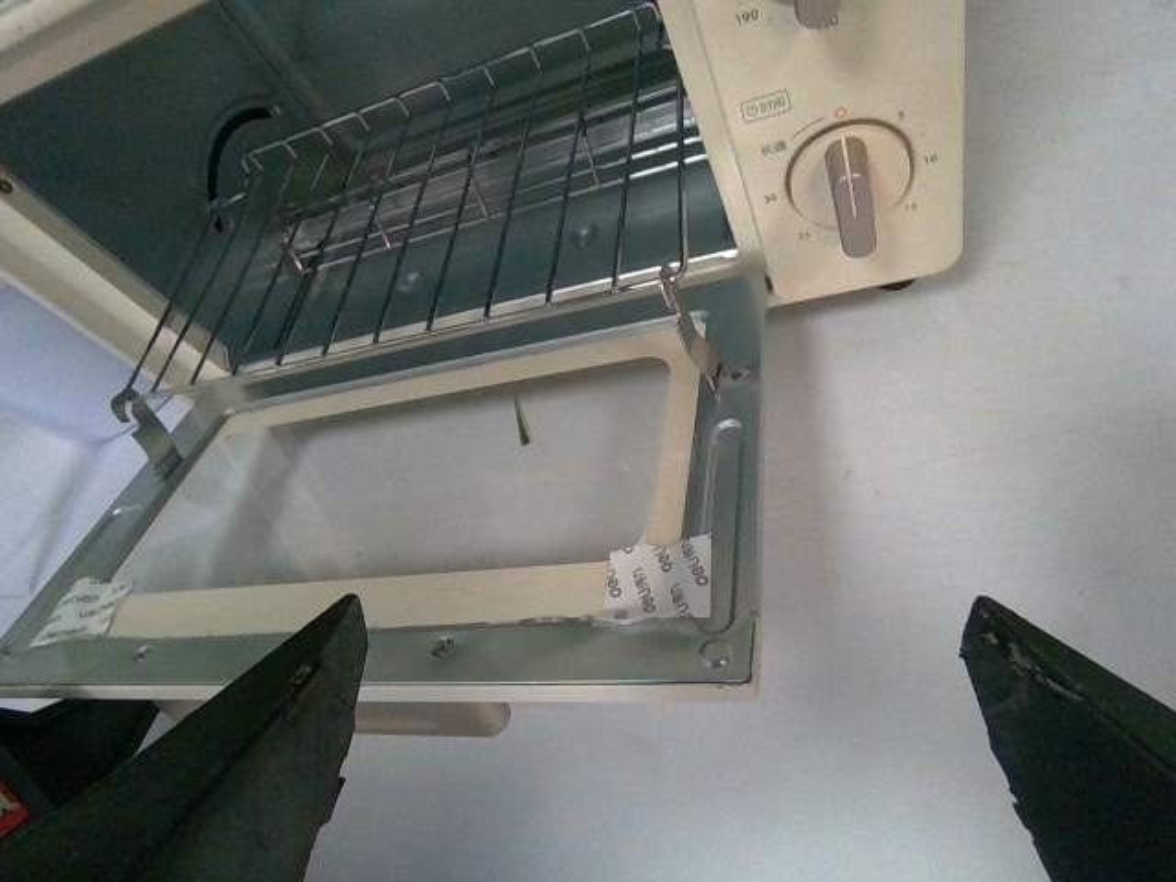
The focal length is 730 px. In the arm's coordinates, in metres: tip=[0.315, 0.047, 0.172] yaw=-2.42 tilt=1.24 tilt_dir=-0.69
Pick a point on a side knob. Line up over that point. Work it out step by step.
Side knob: at (849, 184)
Where the gripper would land: (825, 825)
Gap right in the image ~ 0.050 m
Gap up in the image ~ 0.145 m
Image right, in the arm's axes = (cos(yaw), sin(yaw)) = (cos(-2.42), sin(-2.42)) = (-0.751, -0.661)
Image up, in the arm's axes = (-sin(yaw), cos(yaw)) = (0.661, -0.751)
Move = gap right * image right + gap up * image up = 0.050 * (-0.751, -0.661) + 0.145 * (0.661, -0.751) = (0.058, -0.142) m
Goal = tip + move = (0.315, 0.047) + (0.058, -0.142) = (0.373, -0.095) m
Length of the move = sqrt(0.058**2 + (-0.142)**2) = 0.153 m
Lined up before moving (within 0.02 m)? 0.153 >= 0.02, so no
